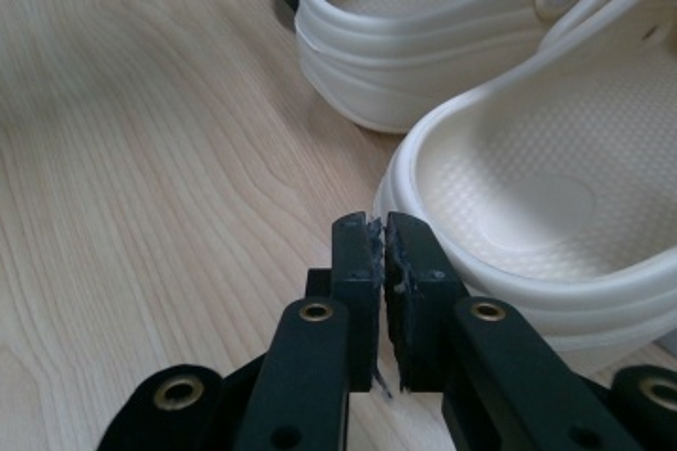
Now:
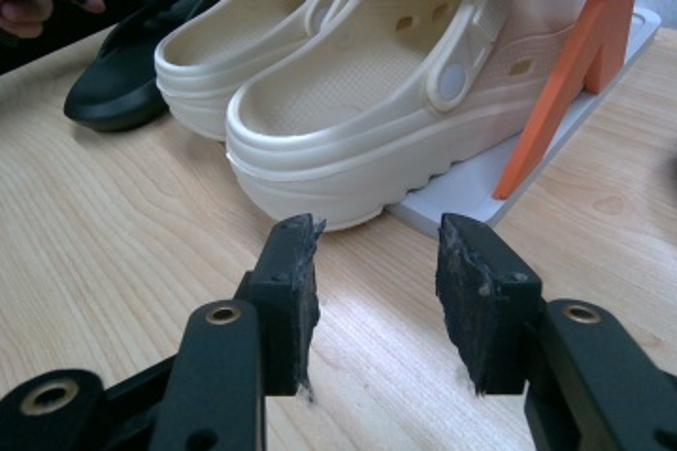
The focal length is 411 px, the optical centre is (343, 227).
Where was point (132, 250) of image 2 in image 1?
[231, 255]
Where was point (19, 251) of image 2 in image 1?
[83, 218]
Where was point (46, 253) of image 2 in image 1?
[117, 230]
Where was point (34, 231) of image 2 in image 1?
[104, 191]
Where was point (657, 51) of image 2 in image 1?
out of view
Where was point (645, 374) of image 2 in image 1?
on the gripper
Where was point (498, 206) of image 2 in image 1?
out of view
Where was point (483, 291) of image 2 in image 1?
on the gripper
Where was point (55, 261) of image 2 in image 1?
[128, 245]
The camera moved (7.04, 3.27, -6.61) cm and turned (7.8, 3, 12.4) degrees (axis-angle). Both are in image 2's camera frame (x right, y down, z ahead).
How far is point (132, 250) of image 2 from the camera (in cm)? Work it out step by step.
Match in image 1: (231, 255)
Lens distortion: small
Corrected for the turn = (231, 255) rotated by (-7.8, -3, -12.4) degrees = (220, 340)
Shift in y = 340 − 250 = 90 px
Pixels from centre = 340 − 227 = 113 px
Depth = (focal length × move down − pixels from centre × move ahead) ÷ shift = (411 × 3.27 − 113 × (-6.61)) ÷ 90 = (1343.97 − (-746.93)) ÷ 90 = 2090.9 ÷ 90 = 23.2 cm
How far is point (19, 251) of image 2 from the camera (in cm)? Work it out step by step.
Match in image 1: (83, 218)
Lens distortion: small
Corrected for the turn = (83, 218) rotated by (-7.8, -3, -12.4) degrees = (58, 336)
Shift in y = 336 − 251 = 85 px
Pixels from centre = 336 − 227 = 109 px
Depth = (focal length × move down − pixels from centre × move ahead) ÷ shift = (411 × 3.27 − 109 × (-6.61)) ÷ 85 = (1343.97 − (-720.49)) ÷ 85 = 2064.46 ÷ 85 = 24.3 cm
